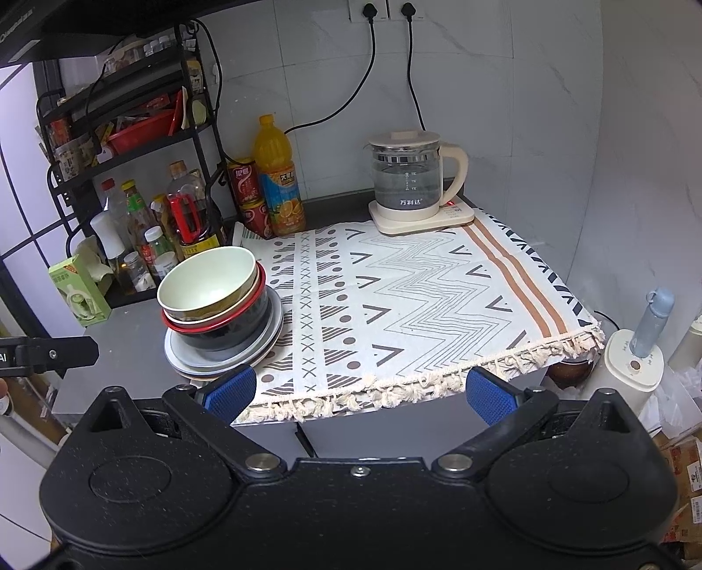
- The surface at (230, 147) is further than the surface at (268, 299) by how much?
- 0.183 metres
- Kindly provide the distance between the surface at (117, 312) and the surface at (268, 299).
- 0.429 metres
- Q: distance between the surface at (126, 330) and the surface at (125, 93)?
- 0.503 metres
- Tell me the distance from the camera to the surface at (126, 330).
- 0.534 metres
